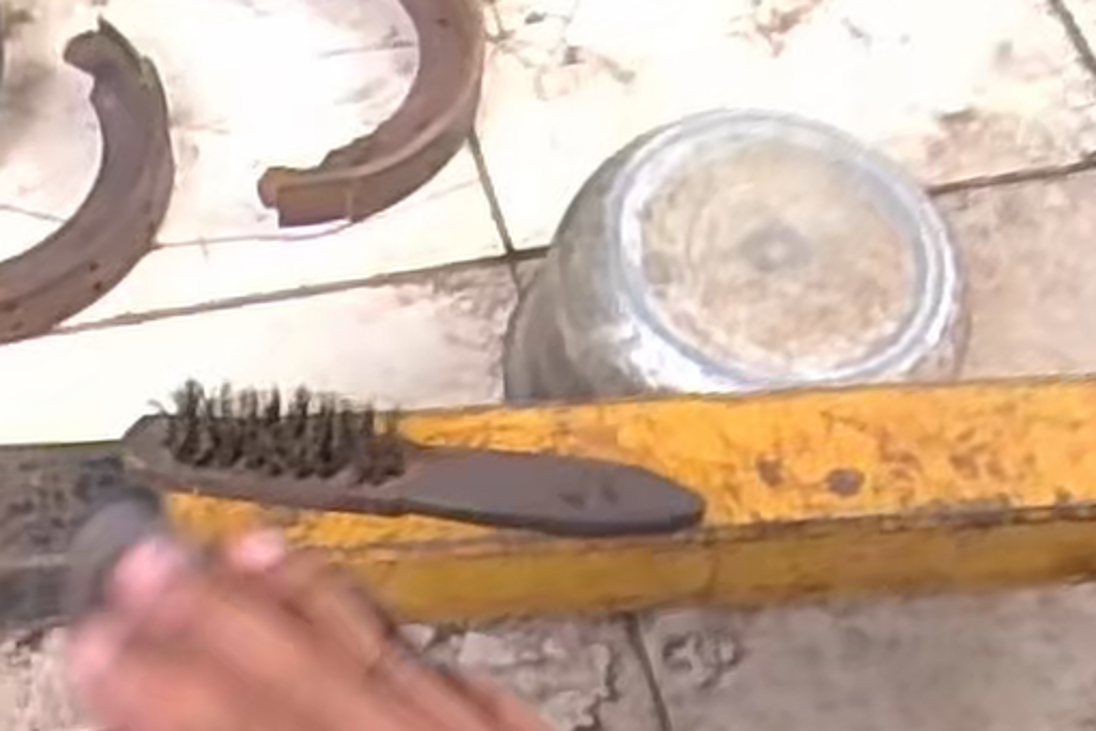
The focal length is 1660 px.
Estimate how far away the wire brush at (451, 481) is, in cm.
67.9
